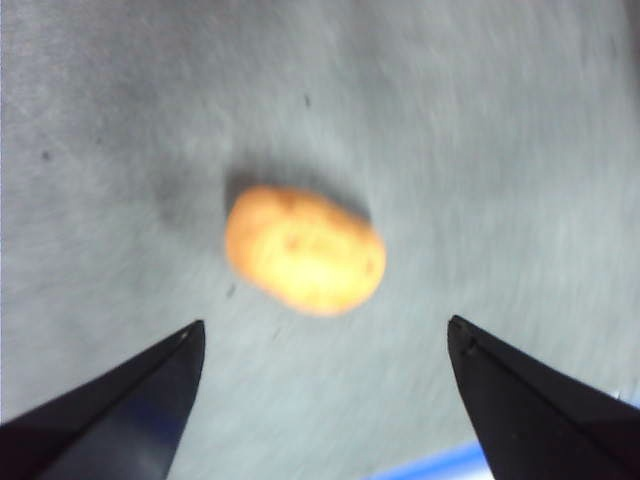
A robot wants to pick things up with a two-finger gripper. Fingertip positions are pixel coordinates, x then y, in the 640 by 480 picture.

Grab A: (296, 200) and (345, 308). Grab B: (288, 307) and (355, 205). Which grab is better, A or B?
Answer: B

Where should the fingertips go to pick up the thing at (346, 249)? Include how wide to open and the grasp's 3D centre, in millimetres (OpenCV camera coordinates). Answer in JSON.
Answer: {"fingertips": [[269, 307], [337, 185]], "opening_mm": 79, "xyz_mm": [-14, 3, 258]}

